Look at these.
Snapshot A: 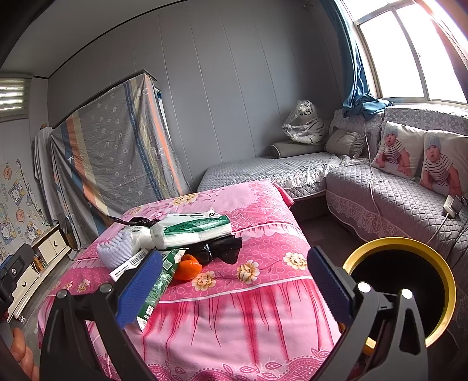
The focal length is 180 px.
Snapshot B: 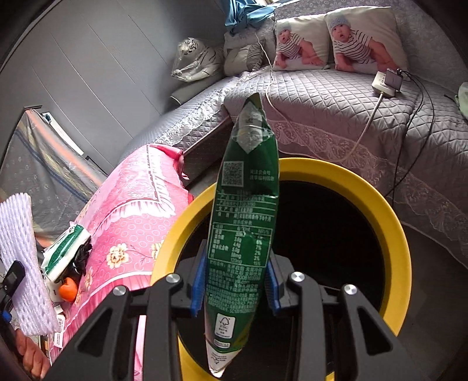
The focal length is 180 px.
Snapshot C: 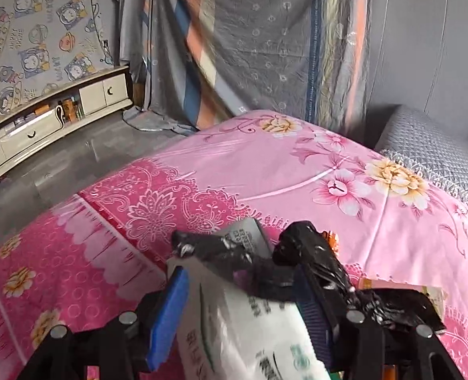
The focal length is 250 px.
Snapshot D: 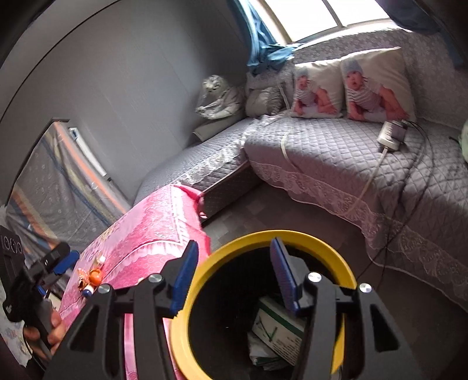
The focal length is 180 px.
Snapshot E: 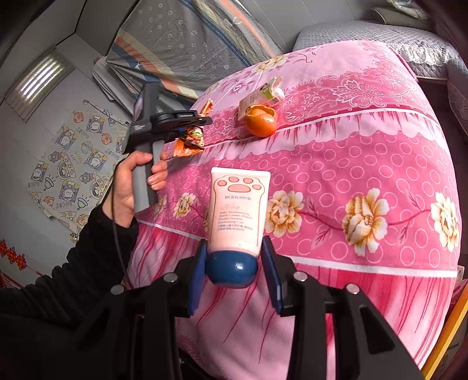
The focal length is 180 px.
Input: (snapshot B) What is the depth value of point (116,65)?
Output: roughly 1168 millimeters
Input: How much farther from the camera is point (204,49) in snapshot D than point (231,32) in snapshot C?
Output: 313 millimeters
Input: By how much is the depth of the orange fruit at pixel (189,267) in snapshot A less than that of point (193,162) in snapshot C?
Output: 83 millimeters
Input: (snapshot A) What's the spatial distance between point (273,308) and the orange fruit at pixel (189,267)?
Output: roughly 163 millimeters
